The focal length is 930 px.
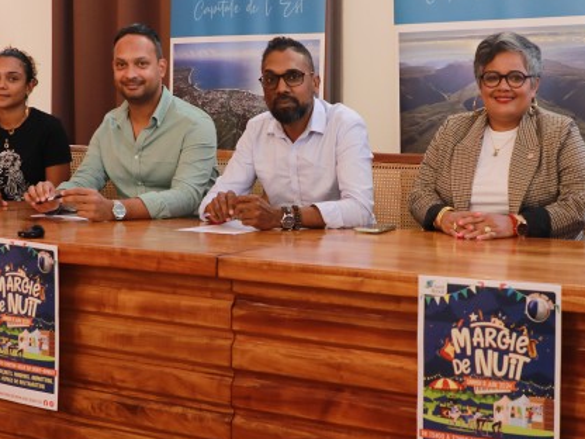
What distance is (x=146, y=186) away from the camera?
122 inches

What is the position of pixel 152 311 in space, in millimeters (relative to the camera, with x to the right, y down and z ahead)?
(-286, 188, 1931)

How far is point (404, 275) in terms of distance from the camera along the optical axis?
159 centimetres

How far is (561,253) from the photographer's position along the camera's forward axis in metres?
1.89

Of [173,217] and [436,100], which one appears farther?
[436,100]

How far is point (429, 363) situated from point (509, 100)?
113 centimetres

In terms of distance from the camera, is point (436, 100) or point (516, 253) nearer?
point (516, 253)

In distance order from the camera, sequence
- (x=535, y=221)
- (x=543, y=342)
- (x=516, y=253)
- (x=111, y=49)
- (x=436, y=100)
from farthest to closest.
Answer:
(x=111, y=49), (x=436, y=100), (x=535, y=221), (x=516, y=253), (x=543, y=342)

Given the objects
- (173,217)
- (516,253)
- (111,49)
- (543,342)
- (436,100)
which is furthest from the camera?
(111,49)

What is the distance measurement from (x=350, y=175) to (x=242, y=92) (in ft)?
5.49

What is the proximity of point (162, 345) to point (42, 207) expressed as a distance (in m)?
0.93

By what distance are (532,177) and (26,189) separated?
179cm

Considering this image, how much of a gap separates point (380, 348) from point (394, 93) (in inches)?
109

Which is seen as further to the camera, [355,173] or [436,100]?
[436,100]

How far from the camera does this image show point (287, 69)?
8.81 feet

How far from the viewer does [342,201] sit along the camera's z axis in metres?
2.59

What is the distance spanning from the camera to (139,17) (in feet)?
15.7

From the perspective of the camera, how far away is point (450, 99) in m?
3.98

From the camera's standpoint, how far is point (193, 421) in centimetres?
188

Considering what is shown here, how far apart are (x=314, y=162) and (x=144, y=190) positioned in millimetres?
638

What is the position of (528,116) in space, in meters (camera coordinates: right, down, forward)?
(0.65, -0.28, 2.52)

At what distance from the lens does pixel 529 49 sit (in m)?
2.45

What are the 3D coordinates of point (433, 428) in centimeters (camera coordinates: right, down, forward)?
(24, 35, 158)
